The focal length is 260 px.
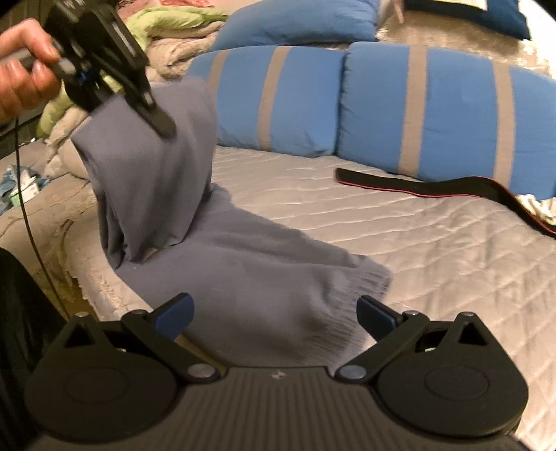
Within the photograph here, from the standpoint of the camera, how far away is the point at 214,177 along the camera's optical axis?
0.617m

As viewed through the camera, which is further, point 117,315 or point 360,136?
point 360,136

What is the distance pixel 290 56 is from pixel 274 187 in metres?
0.423

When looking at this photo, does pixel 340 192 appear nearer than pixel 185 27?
Yes

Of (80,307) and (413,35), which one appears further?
(80,307)

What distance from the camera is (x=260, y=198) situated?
0.489 meters

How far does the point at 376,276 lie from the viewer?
0.241 m

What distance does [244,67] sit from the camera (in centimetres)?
66.0

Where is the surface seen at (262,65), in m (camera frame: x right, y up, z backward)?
(-0.040, 0.494, -0.636)

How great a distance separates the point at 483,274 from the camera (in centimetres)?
27.0

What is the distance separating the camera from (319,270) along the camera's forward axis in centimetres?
26.0

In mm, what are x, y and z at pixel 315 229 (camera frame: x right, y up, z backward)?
(62, 8, -405)

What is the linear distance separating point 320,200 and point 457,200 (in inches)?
10.91

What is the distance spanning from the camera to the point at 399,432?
34mm

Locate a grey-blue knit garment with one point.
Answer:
(250,271)

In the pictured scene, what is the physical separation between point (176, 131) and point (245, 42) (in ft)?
2.633

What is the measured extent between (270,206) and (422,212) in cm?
28.6

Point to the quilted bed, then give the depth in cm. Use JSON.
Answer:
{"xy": [434, 250], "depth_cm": 33.1}

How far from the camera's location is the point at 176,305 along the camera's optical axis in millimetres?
104

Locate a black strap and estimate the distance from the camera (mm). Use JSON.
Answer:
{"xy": [434, 184], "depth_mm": 458}
